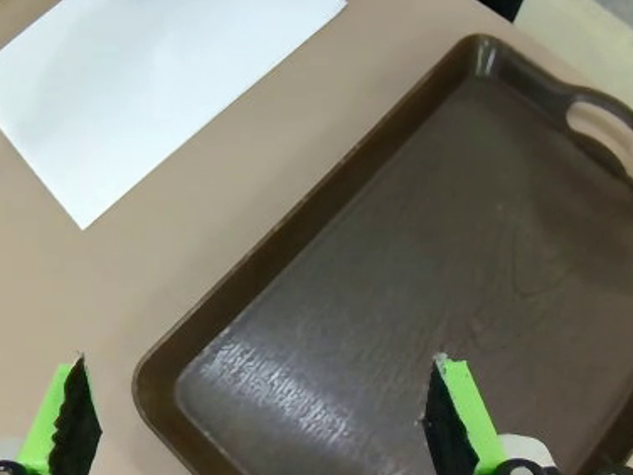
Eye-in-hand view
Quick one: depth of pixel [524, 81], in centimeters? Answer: Around 46.2 centimeters.
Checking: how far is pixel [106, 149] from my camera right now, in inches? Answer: About 18.1 inches from the camera.
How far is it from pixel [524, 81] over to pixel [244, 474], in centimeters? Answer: It comes to 36.1 centimeters.
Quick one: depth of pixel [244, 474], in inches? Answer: It's 14.8 inches away.
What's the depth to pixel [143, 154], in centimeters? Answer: About 45.9 centimeters from the camera.
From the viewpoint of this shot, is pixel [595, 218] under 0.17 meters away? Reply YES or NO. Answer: NO
